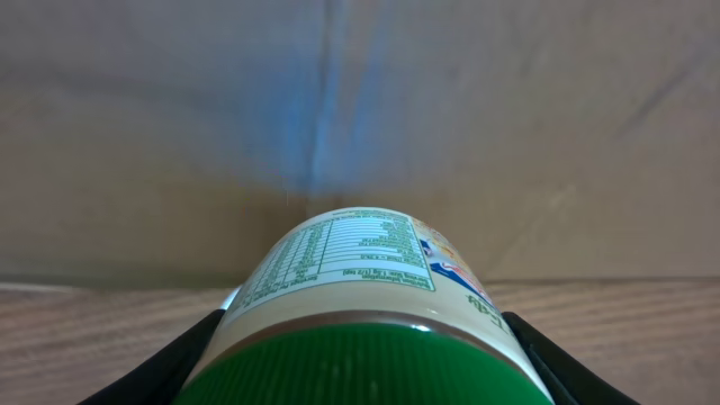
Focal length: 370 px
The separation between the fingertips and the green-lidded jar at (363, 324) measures 0.039 metres.
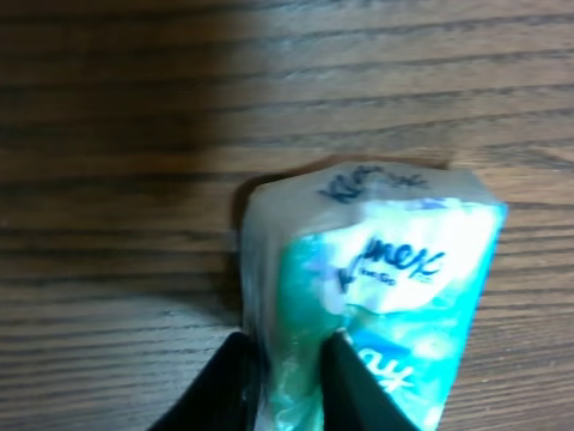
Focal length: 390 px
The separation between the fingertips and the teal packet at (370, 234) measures 0.042 metres.
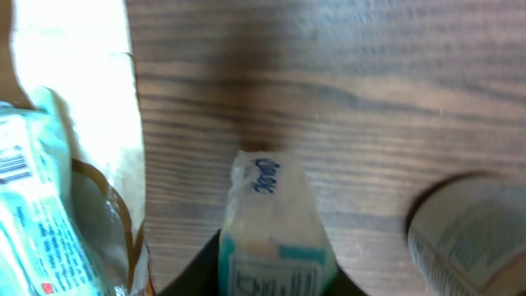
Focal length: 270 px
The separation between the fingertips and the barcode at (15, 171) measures 0.100 metres.
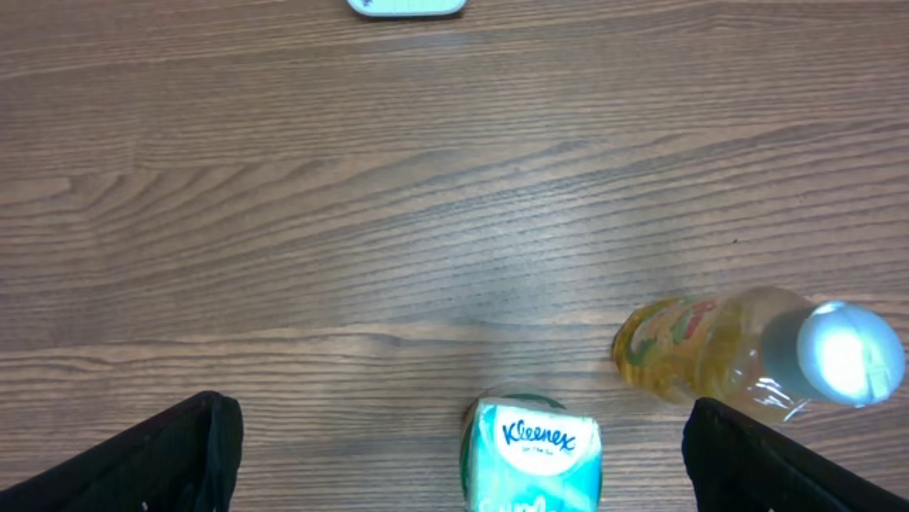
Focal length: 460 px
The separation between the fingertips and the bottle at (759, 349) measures 0.126 metres.
